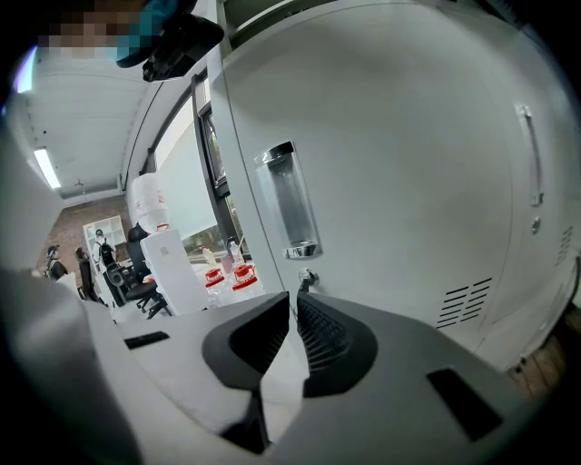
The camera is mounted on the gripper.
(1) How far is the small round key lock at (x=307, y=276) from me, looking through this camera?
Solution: The estimated depth of the small round key lock at (x=307, y=276) from the camera is 13.6 cm.
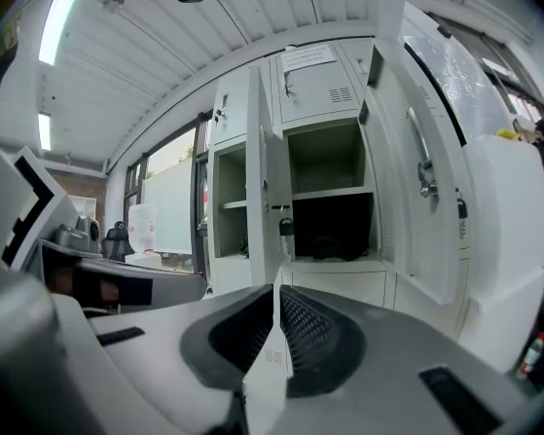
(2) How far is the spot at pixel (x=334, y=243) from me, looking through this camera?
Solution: The estimated depth of the spot at pixel (x=334, y=243) from the camera is 39.8 cm.
